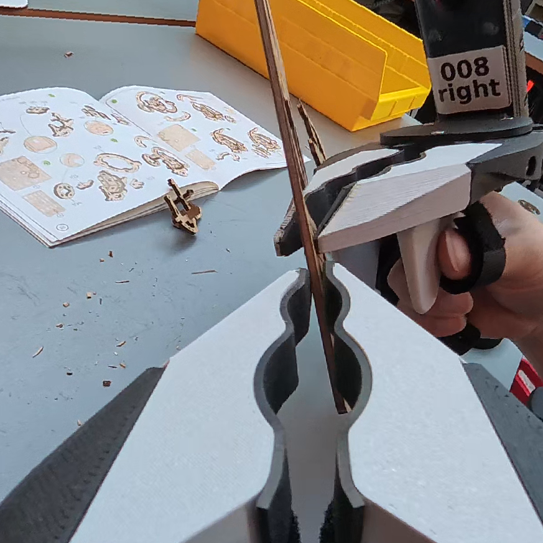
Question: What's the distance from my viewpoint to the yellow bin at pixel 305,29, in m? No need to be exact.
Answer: 0.63

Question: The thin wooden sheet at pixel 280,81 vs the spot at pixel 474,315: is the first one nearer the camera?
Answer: yes

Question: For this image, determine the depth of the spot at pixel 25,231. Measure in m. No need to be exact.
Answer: 0.31

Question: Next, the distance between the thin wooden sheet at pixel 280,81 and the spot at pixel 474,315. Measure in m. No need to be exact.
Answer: 0.17

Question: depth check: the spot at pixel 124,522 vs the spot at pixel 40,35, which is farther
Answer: spot at pixel 40,35

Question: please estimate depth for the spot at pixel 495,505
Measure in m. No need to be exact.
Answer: 0.06

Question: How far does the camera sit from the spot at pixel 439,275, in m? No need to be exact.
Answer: 0.20

